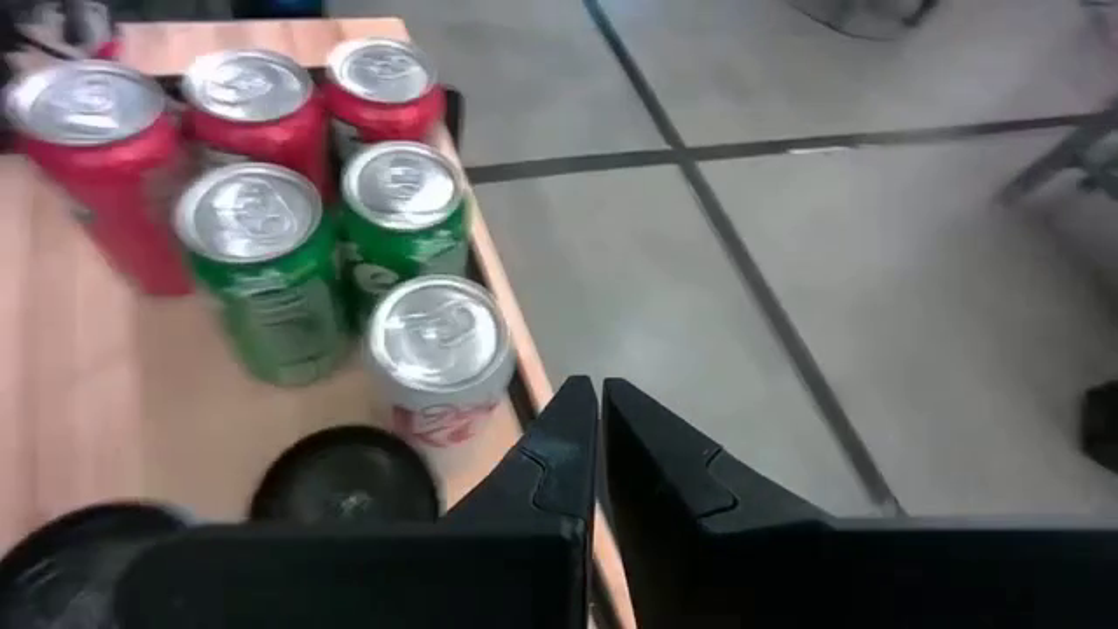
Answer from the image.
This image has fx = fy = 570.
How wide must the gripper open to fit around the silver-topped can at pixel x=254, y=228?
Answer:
~5.3 cm
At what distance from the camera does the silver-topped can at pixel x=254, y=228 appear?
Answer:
~23.9 cm
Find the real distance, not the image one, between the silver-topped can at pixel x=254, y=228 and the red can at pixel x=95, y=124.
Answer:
~9.0 cm
